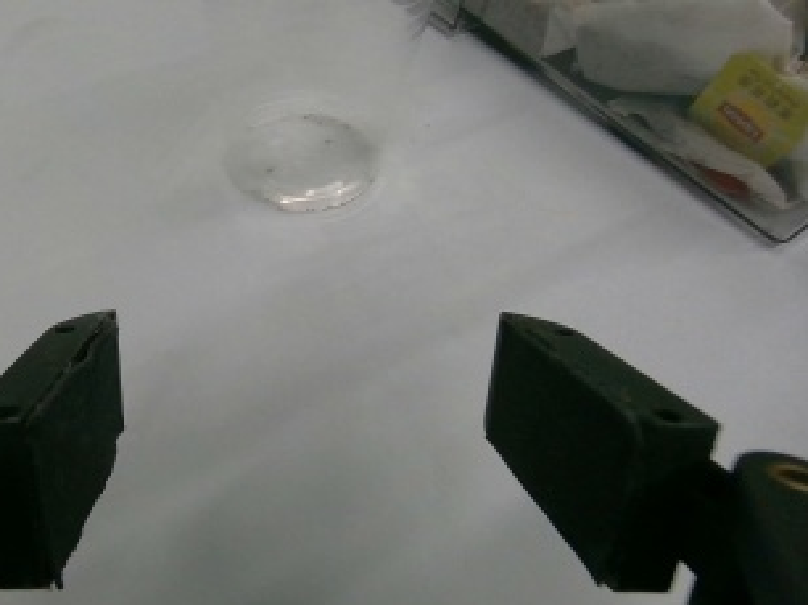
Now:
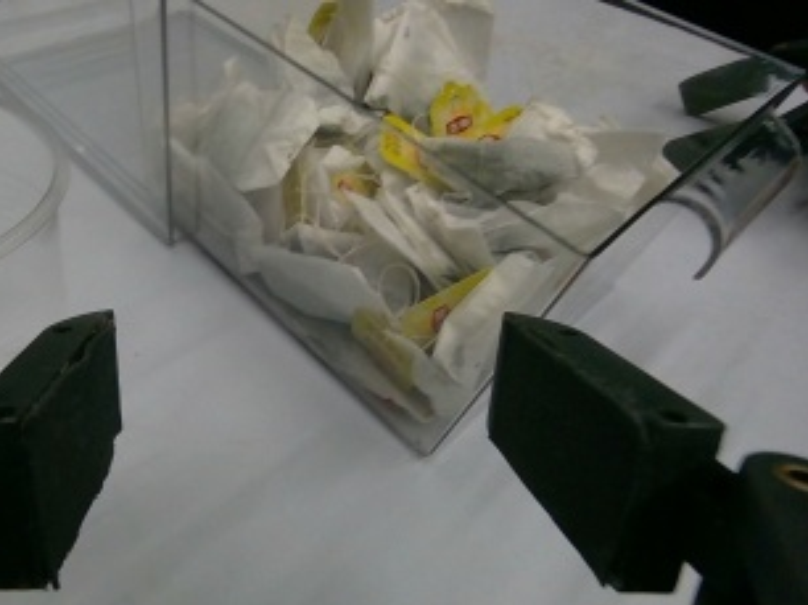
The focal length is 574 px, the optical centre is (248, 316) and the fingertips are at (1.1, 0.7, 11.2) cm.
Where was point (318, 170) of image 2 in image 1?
out of view
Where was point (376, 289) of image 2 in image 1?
[786, 16]
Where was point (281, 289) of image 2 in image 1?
[602, 62]
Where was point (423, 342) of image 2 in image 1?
out of view
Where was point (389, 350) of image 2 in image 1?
[770, 105]
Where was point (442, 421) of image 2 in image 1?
[806, 207]
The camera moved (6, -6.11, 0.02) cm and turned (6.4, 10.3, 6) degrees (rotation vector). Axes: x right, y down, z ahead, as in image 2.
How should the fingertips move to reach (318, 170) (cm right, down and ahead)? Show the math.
Same point in image 1: out of view, so can't triangulate
Depth by eye ≈ 19.0 cm
Right of the camera = (x - centre x) · depth / focal length = (318 - 248) · 19.0 / 574 = 2.3 cm
Down from the camera = (y - centre y) · depth / focal length = (170 - 316) · 19.0 / 574 = -4.8 cm
From the fingertips = (right, down, depth) - fingertips = (2.3, -4.8, 19.0) - (1.1, 0.7, 11.2) = (1.2, -5.5, 7.8) cm
If I closed now, would that point be between the fingertips? no
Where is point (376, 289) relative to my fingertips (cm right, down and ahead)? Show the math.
Same point in image 1: (786, 16)
Lens distortion: small
With the camera's turn undone = (786, 16) rotated by (-6.4, -10.3, -6) degrees = (575, 85)
Parallax in y = 85 - 289 = -204 px
Pixels from centre = 85 - 316 = -231 px
Depth = (focal length · move down - pixels from centre · move ahead) / parallax = (574 · (-6.11) - (-231) · 0.02) / (-204) = (-3507.14 - (-4.62)) / (-204) = -3502.52 / (-204) = 17.2 cm
Right of the camera = (x - centre x) · depth / focal length = (376 - 248) · 17.2 / 574 = 3.8 cm
Down from the camera = (y - centre y) · depth / focal length = (289 - 316) · 17.2 / 574 = -0.8 cm
From the fingertips = (right, down, depth) - fingertips = (3.8, -0.8, 17.2) - (1.1, 0.7, 11.2) = (2.7, -1.5, 6.0) cm
If I closed now, would that point be between the fingertips? no
